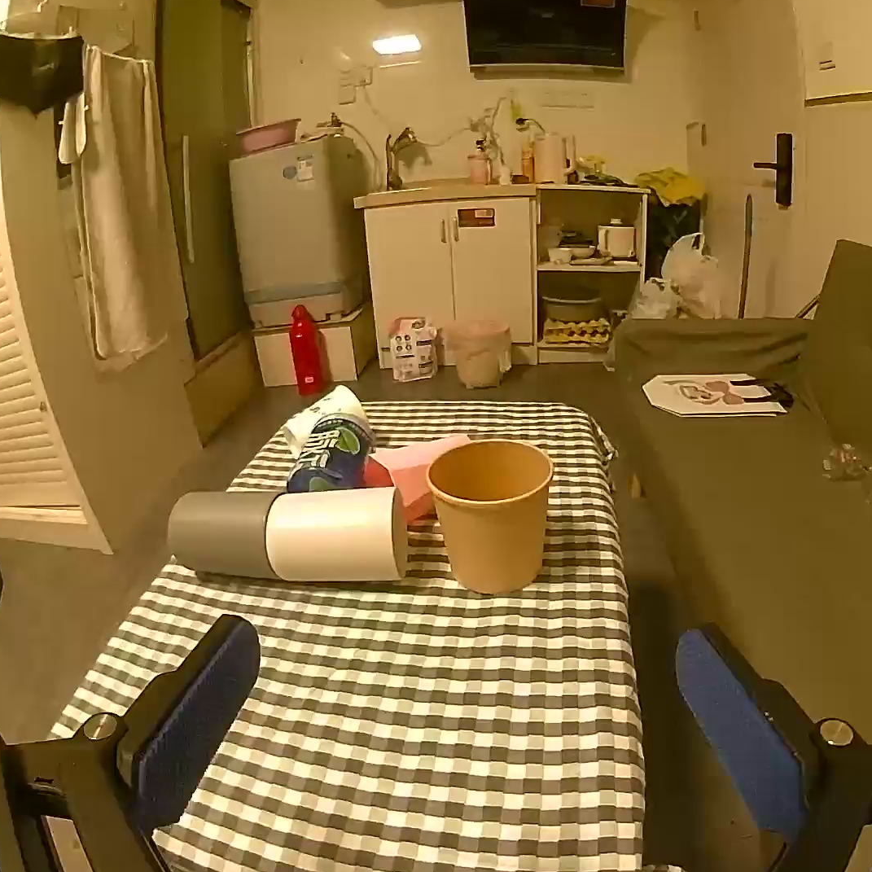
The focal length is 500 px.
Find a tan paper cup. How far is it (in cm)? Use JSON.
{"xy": [486, 485], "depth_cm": 39.4}
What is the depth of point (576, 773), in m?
0.238
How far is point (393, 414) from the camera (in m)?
0.637
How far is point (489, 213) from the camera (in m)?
1.858
